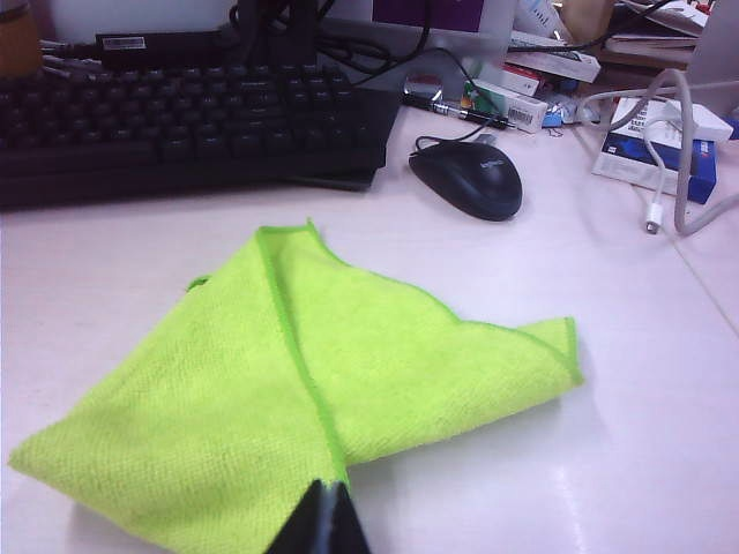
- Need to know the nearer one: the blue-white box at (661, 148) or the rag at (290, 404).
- the rag
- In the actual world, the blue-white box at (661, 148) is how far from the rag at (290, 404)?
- 42.5 centimeters
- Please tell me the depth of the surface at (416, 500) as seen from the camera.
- 22.0 centimeters
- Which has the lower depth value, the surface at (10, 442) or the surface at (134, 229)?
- the surface at (10, 442)
